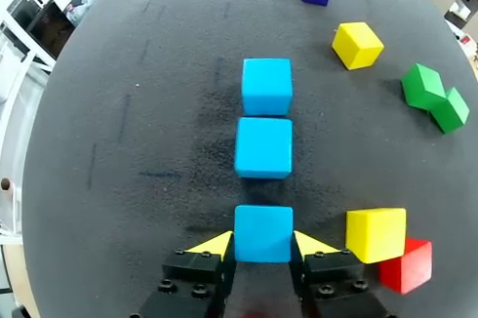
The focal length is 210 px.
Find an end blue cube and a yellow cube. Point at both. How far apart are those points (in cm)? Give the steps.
End blue cube: pixel (262, 230), depth ≈ 10.1 cm
Yellow cube: pixel (377, 232), depth ≈ 10.0 cm
Offset across the image ≈ 6.6 cm
Depth offset = 10.1 − 10.0 = 0.1 cm
Distance = √(offset across the image² + depth offset²) = √(6.6² + 0.1²) = 6.6 cm
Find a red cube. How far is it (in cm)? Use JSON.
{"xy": [406, 265], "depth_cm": 9.4}
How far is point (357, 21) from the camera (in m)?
0.177
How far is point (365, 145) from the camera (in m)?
0.143
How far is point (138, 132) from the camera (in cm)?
14.5
